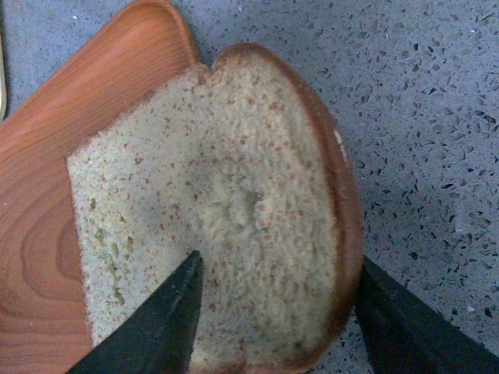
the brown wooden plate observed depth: 17.3 centimeters
